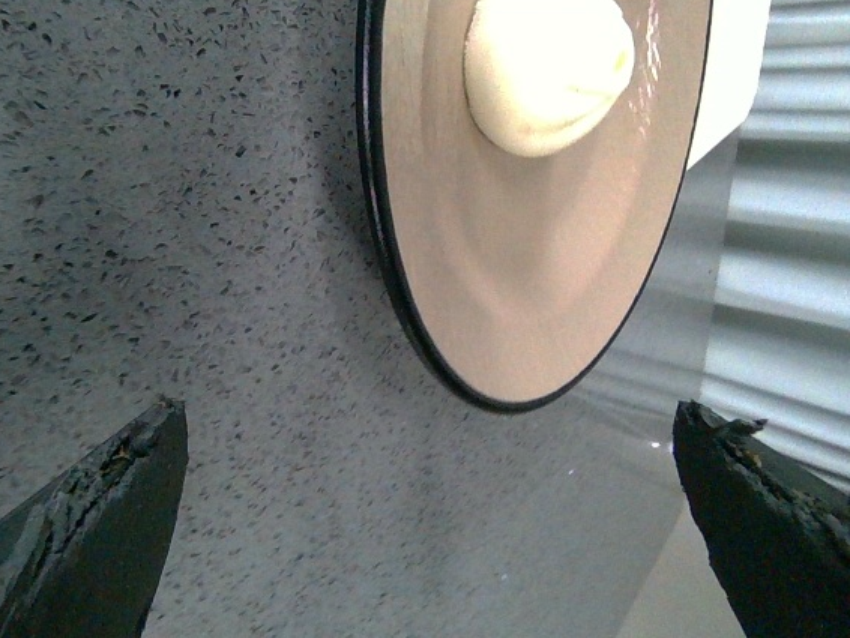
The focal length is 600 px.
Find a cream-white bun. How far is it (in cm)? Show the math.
Pixel: (550, 51)
Endpoints: (464, 47), (633, 62)
Span in the image = √((633 − 464)² + (62 − 47)²) = 170 px
Physical span ≈ 4.9 cm
Depth = focal length × physical span / span in the image = 600 × 4.9 / 170 = 17.3 cm
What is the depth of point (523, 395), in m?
0.20
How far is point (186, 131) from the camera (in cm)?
14.2
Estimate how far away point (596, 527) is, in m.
0.47
